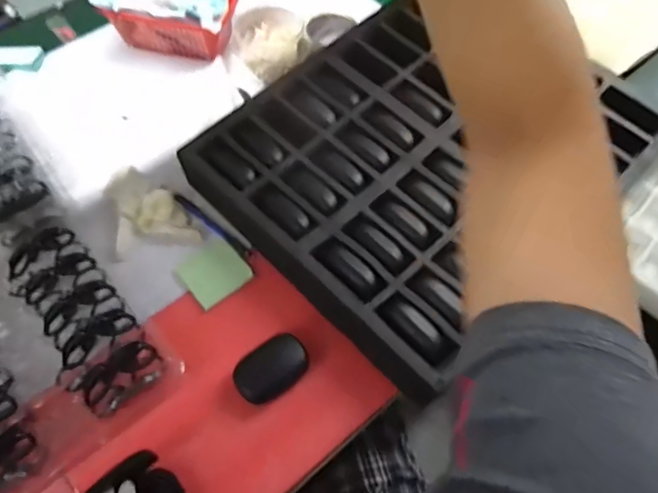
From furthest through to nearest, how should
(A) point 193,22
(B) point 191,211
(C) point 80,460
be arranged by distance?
(A) point 193,22, (B) point 191,211, (C) point 80,460

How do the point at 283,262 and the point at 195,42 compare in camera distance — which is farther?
the point at 195,42

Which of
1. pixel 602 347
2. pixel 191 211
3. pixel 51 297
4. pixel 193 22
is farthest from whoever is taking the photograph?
pixel 193 22

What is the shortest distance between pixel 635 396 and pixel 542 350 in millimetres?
36

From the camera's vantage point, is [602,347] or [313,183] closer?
[602,347]

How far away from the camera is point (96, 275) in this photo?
58.0 centimetres

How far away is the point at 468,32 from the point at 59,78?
0.734 meters

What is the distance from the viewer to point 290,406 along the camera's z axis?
0.543 metres

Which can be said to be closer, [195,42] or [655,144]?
[655,144]

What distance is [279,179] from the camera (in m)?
0.605

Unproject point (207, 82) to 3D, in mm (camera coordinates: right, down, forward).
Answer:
(-205, -276, 792)

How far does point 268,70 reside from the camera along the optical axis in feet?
2.533

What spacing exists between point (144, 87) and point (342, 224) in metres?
0.456

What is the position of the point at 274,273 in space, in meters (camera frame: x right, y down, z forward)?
(-0.072, 0.035, 0.614)

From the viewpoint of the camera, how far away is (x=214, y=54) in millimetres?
791

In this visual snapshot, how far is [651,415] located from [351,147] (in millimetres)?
493

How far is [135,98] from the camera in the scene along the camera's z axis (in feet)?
2.540

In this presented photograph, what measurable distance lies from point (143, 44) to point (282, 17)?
242 mm

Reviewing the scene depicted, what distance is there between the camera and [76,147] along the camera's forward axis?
2.316ft

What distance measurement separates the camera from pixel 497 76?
0.872 ft

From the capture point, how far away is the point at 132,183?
0.663 metres

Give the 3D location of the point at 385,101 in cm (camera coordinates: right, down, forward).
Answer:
(7.7, -19.9, 66.8)

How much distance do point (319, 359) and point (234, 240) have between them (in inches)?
8.00
